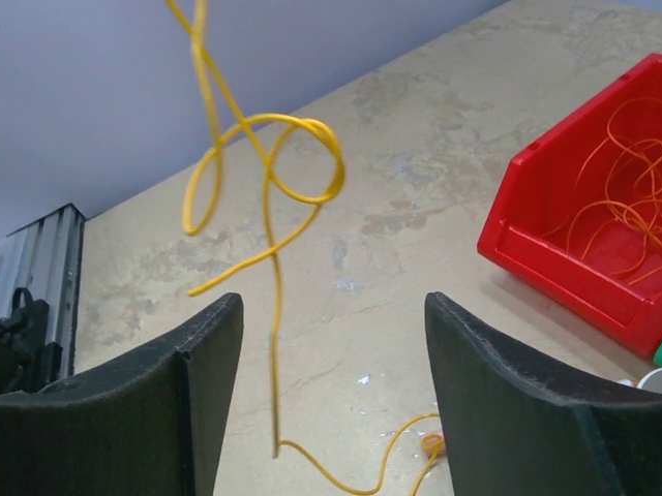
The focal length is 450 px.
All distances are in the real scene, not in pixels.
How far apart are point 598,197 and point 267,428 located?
0.28 m

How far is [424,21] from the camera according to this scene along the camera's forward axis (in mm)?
650

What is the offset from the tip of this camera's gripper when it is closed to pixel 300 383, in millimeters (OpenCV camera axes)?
(-22, 78, 165)

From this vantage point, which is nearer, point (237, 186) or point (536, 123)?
point (536, 123)

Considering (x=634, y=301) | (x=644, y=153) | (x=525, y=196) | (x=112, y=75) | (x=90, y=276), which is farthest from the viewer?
(x=112, y=75)

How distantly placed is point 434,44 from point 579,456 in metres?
0.64

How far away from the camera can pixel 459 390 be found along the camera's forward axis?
0.11 metres

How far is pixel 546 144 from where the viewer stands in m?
0.28

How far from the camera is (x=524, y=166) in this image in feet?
0.92

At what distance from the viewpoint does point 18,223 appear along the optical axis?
62.0cm

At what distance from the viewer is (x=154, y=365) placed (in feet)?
0.28

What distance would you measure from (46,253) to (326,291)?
405mm

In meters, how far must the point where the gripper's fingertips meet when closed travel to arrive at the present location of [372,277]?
0.21

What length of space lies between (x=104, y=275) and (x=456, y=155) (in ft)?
1.28

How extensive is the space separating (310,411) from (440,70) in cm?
44.6

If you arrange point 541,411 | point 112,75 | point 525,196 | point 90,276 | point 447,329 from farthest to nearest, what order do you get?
1. point 112,75
2. point 90,276
3. point 525,196
4. point 447,329
5. point 541,411

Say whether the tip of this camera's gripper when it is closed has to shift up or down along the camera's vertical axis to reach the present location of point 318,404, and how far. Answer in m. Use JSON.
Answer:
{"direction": "down", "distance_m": 0.087}

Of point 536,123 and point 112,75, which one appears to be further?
point 112,75

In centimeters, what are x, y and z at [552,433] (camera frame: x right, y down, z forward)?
(3.0, 2.6, 6.0)

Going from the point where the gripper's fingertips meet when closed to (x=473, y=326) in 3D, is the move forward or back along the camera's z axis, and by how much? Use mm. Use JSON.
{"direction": "back", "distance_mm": 41}

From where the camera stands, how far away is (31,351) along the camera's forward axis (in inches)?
16.52

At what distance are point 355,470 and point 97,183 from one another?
21.29 inches

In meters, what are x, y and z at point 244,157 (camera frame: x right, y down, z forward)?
(-0.108, -0.113, 0.566)

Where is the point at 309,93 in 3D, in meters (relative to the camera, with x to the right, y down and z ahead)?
(-0.030, -0.221, 0.648)

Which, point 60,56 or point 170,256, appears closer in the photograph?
point 170,256

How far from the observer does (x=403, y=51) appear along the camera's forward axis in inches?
26.11

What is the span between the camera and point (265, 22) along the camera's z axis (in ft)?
1.90
